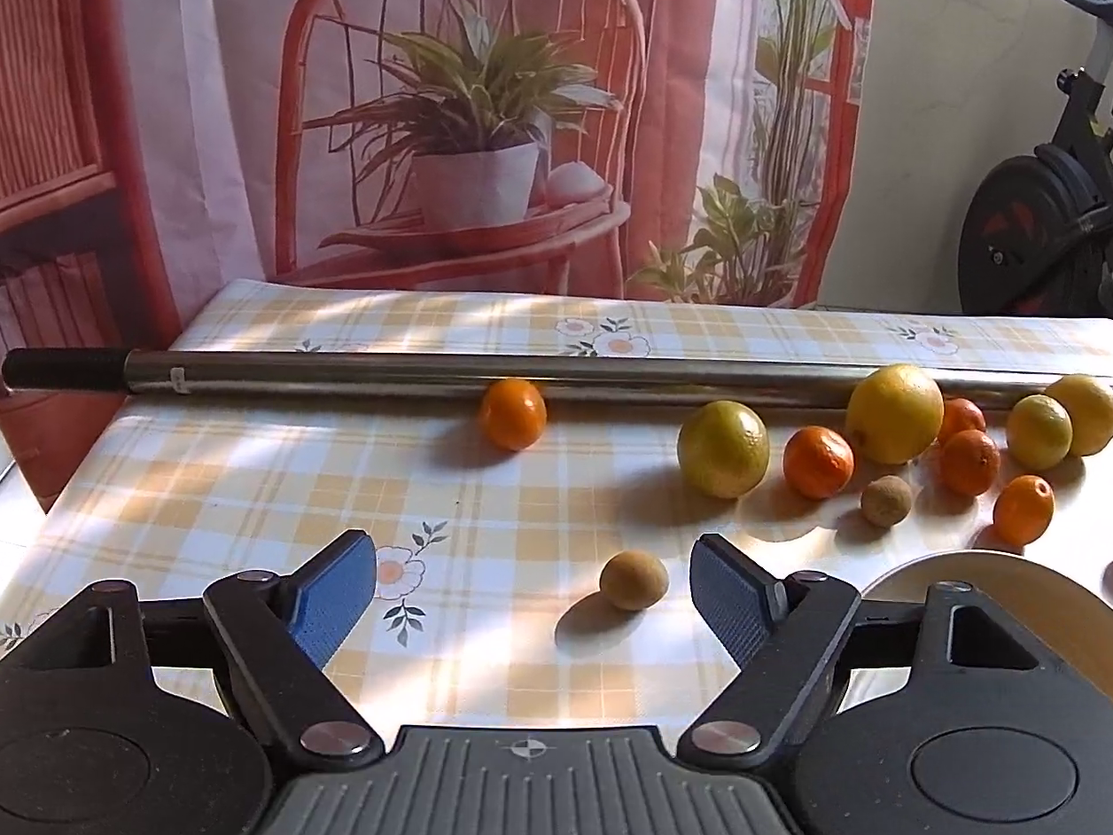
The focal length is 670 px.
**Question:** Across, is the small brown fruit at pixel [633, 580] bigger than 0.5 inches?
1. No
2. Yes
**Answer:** 2

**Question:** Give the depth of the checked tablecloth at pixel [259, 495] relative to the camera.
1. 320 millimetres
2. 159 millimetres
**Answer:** 1

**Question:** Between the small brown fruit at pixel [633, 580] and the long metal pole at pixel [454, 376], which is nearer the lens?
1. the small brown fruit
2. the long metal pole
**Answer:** 1

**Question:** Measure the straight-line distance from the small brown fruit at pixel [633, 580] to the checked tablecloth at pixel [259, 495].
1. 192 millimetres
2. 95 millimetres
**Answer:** 1

